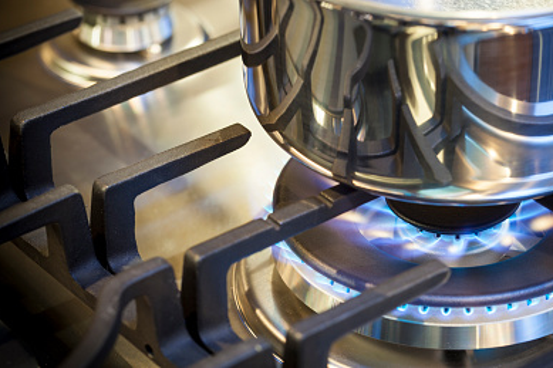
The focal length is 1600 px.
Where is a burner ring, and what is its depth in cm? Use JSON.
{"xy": [474, 280], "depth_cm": 56.6}
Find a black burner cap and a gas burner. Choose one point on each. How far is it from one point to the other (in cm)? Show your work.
Black burner cap: pixel (451, 216), depth ≈ 58.3 cm
Gas burner: pixel (484, 276), depth ≈ 56.8 cm
Difference across the image ≈ 2.3 cm
Depth difference = 58.3 − 56.8 = 1.5 cm
Distance = √(difference across the image² + depth difference²) = √(2.3² + 1.5²) = 2.7 cm
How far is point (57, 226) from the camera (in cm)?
55.9
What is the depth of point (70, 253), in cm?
56.3
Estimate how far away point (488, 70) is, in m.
0.497
